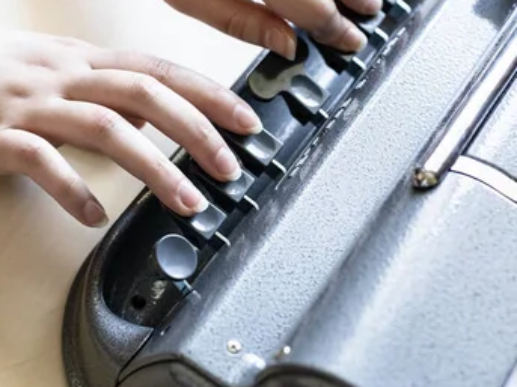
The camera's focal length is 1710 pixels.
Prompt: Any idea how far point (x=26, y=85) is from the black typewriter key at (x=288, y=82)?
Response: The distance of point (x=26, y=85) from the black typewriter key at (x=288, y=82) is about 12.9 cm.

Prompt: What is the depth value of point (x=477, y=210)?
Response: The distance from the camera to point (x=477, y=210) comes out to 72.0 cm.

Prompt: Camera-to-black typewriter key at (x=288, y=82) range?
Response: The distance from the camera to the black typewriter key at (x=288, y=82) is 84.3 cm.

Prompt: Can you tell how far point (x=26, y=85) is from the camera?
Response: Point (x=26, y=85) has a depth from the camera of 82.1 cm.

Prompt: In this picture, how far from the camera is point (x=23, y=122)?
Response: The z-distance from the camera to point (x=23, y=122) is 80.9 cm.

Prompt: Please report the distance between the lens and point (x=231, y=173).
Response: The depth of point (x=231, y=173) is 79.7 cm.

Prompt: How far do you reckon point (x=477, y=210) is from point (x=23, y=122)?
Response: Going straight from point (x=477, y=210) to point (x=23, y=122) covers 22.4 cm.

